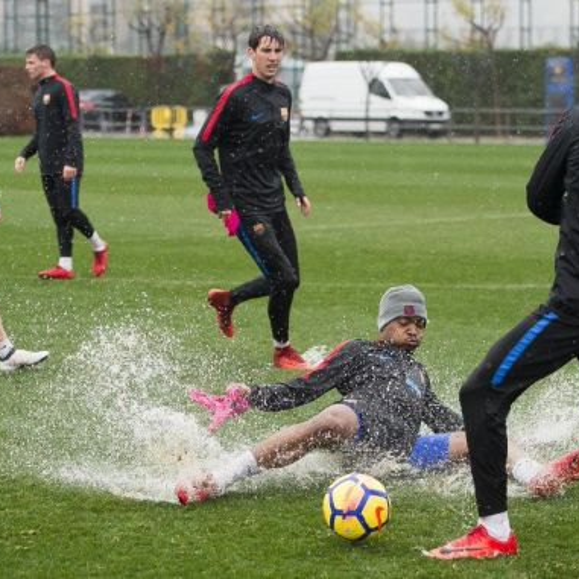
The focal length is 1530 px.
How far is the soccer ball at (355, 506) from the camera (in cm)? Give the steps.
Endpoints: (355, 472), (355, 542)
True span ≈ 28.7 cm
Span in the image = 542 - 472 = 70 px
Distance from the camera = focal length · true span / span in the image = 1530 · 28.7 / 70 = 627.3 cm
